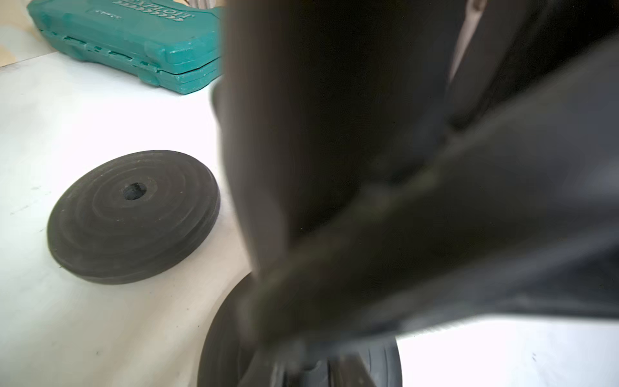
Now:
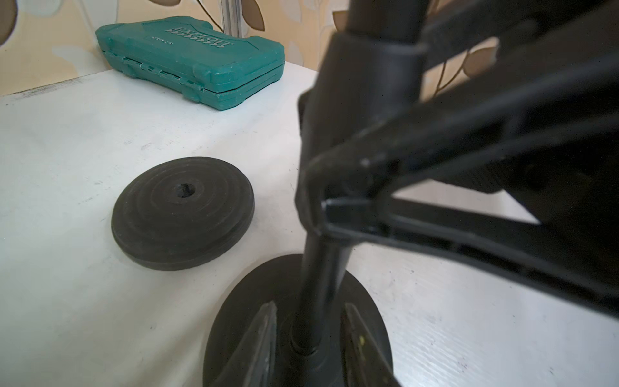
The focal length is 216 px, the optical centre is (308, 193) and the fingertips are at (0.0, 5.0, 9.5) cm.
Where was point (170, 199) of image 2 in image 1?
[116, 203]
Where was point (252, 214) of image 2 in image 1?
[217, 211]
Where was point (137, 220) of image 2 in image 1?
[75, 230]
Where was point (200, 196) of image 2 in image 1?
[152, 196]
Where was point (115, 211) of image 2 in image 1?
[51, 221]
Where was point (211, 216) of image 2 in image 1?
[164, 219]
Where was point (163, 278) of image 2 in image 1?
[112, 294]
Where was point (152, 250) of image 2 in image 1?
[94, 265]
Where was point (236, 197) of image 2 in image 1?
[195, 195]
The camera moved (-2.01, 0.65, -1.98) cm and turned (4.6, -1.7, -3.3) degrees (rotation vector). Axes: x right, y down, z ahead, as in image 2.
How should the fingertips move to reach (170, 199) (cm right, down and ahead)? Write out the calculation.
Match in image 1: (116, 203)
Lens distortion: small
Without the rotation = (116, 203) rotated by (-4.6, 1.7, 3.3) degrees = (126, 209)
Shift in x = 126 - 170 = -44 px
Pixels from centre = 126 - 308 = -182 px
Depth = (focal length * move right - pixels from centre * move ahead) / shift = (216 * (-2.01) - (-182) * (-1.98)) / (-44) = (-434.16 - 360.36) / (-44) = -794.52 / (-44) = 18.1 cm
Right of the camera = (x - centre x) * depth / focal length = (170 - 308) * 18.1 / 216 = -11.6 cm
Down from the camera = (y - centre y) * depth / focal length = (199 - 193) * 18.1 / 216 = 0.5 cm
From the fingertips = (right, down, depth) - fingertips = (-11.6, 0.5, 18.1) - (0.0, 5.0, 9.5) = (-11.6, -4.5, 8.6) cm
Is that point where the fingertips would close? no
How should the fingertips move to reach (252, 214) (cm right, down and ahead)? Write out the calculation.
Match in image 1: (217, 211)
Lens distortion: small
Without the rotation = (217, 211) rotated by (-4.6, 1.7, 3.3) degrees = (222, 223)
Shift in x = 222 - 252 = -30 px
Pixels from centre = 222 - 308 = -86 px
Depth = (focal length * move right - pixels from centre * move ahead) / shift = (216 * (-2.01) - (-86) * (-1.98)) / (-30) = (-434.16 - 170.28) / (-30) = -604.44 / (-30) = 20.1 cm
Right of the camera ~ -5.2 cm
Down from the camera ~ 1.8 cm
From the fingertips = (right, down, depth) - fingertips = (-5.2, 1.8, 20.1) - (0.0, 5.0, 9.5) = (-5.2, -3.2, 10.6) cm
Is that point where the fingertips would close? no
